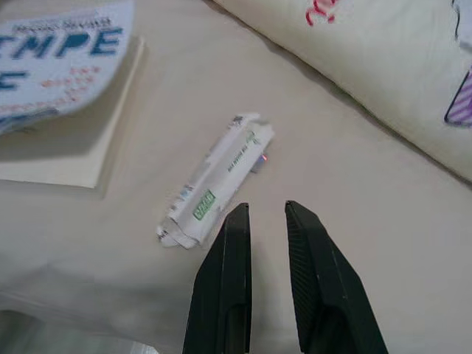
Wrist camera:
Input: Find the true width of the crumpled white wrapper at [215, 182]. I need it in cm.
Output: I'd put it at 3.3 cm.
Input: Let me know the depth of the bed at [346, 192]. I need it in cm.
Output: Depth: 25.3 cm.
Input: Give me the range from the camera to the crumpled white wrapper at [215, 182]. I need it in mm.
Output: The camera is 222 mm from the crumpled white wrapper at [215, 182].
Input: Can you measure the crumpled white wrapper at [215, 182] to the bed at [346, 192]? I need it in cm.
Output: ~11.3 cm
